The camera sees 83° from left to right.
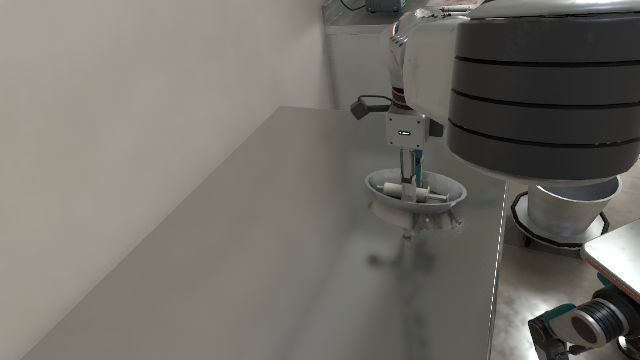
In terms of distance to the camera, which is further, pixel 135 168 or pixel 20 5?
pixel 135 168

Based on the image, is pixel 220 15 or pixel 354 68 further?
pixel 354 68

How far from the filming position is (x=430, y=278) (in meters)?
0.553

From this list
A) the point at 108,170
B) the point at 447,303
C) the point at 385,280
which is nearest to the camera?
the point at 447,303

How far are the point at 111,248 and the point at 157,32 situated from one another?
1.489 ft

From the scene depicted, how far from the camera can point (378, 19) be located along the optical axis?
134.7cm

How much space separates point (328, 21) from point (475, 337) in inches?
49.16

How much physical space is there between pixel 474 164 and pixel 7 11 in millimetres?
669

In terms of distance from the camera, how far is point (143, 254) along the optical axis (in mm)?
687

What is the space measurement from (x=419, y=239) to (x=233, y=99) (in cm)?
64.4

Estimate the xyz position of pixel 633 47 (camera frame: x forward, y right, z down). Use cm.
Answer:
(15.0, 13.0, -5.5)

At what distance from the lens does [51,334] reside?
57.8 centimetres

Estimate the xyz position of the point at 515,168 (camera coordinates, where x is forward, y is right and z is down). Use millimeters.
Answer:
(181, 98, -6)

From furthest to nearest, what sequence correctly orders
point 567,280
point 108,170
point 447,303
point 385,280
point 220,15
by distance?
point 567,280, point 220,15, point 108,170, point 385,280, point 447,303

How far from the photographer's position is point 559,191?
1555 mm

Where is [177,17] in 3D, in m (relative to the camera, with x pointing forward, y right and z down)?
(0.786, -0.311, -0.355)

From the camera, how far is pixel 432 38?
25.4 centimetres

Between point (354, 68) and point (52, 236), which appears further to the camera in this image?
point (354, 68)

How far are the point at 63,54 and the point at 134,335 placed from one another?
0.470 meters

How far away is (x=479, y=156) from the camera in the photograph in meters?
0.194

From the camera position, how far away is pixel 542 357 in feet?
3.325

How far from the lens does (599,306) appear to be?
78.4cm

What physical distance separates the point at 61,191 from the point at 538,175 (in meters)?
0.717
